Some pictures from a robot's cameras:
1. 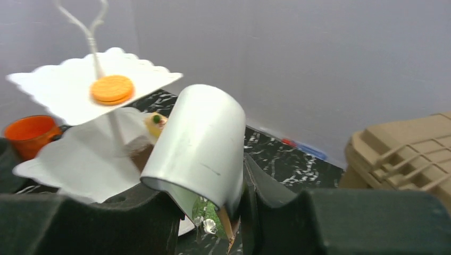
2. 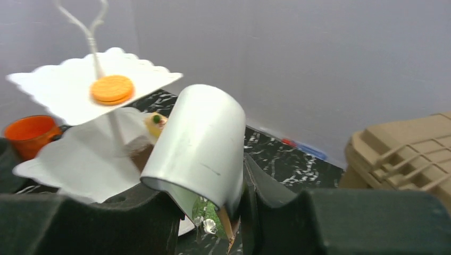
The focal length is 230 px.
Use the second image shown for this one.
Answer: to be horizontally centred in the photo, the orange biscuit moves right.
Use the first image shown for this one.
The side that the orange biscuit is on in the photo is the left.
